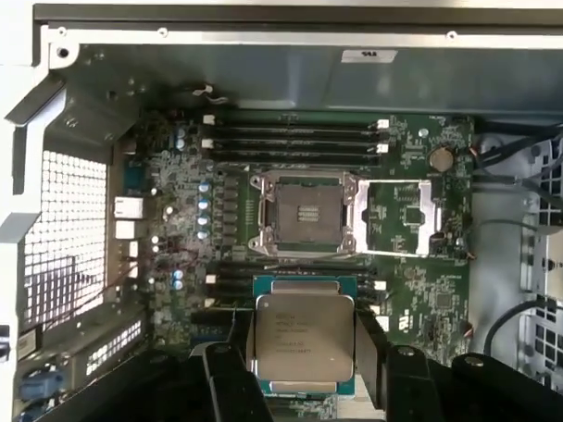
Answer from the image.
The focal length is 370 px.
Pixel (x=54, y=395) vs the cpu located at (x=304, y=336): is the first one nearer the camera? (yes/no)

No.

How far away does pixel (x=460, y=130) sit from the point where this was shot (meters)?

Pixel (x=460, y=130) sits about 0.323 meters away.

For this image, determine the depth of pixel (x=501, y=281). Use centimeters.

Pixel (x=501, y=281) sits about 33.8 centimeters away.

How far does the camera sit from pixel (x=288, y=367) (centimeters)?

Its depth is about 15.9 centimeters.

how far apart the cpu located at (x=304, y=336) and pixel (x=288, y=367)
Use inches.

Just about 0.6 inches.

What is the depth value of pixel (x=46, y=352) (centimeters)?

21.7 centimeters.

